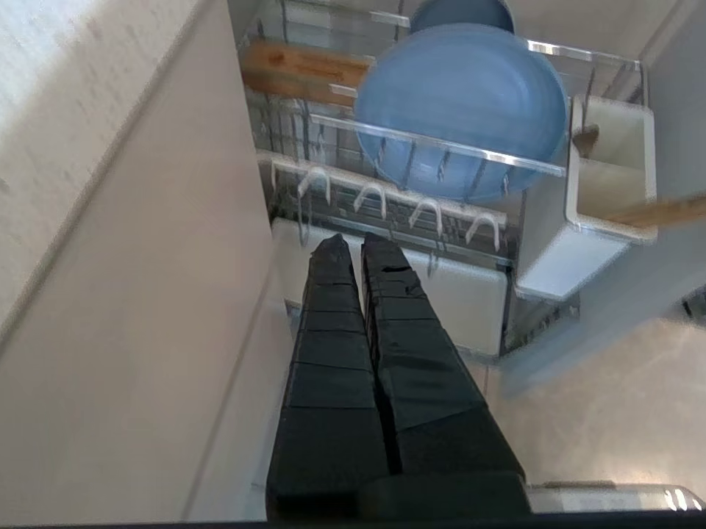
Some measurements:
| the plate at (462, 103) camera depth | 43.3 cm |
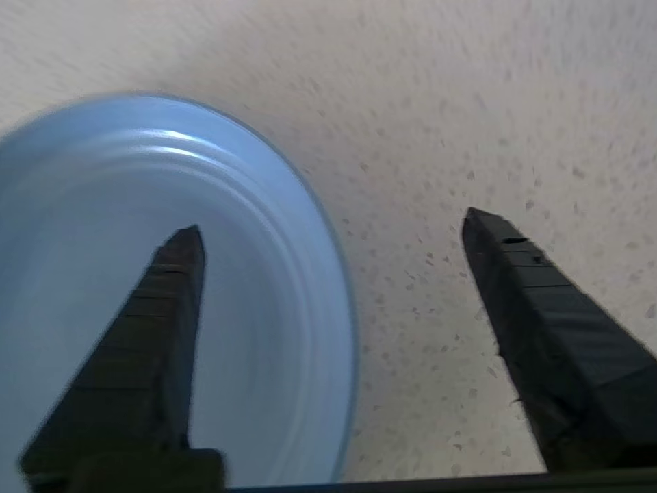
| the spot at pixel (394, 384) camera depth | 15.6 cm |
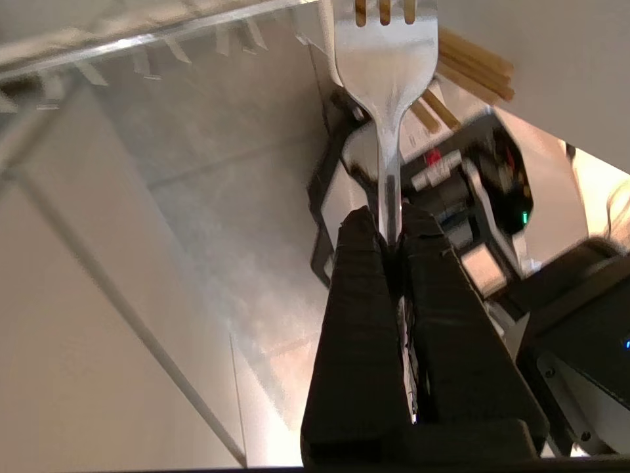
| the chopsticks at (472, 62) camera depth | 25.6 cm |
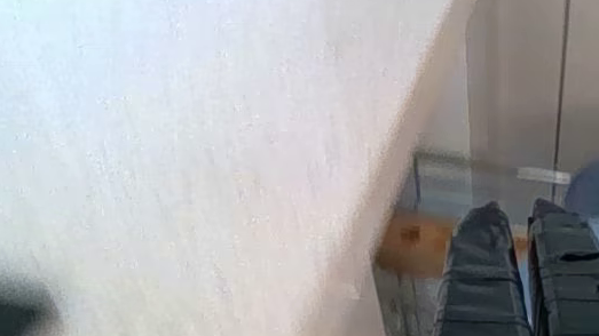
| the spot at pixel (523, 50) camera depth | 70.0 cm |
